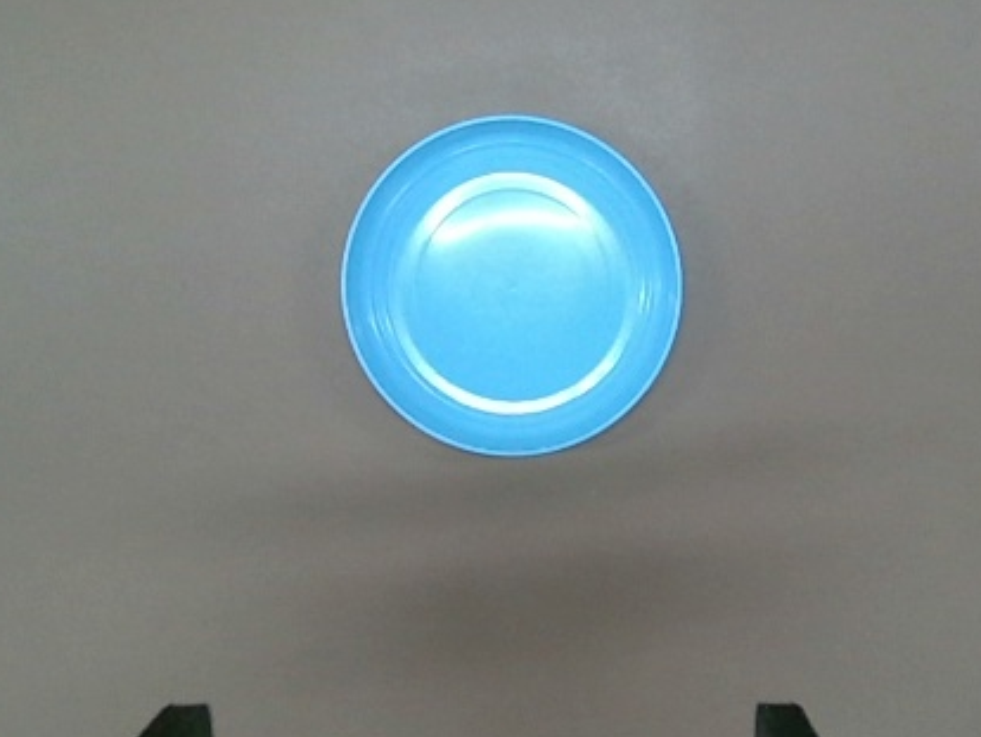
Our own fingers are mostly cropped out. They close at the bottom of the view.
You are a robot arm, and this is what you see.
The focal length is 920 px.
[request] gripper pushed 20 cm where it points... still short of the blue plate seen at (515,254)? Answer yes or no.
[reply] Yes.
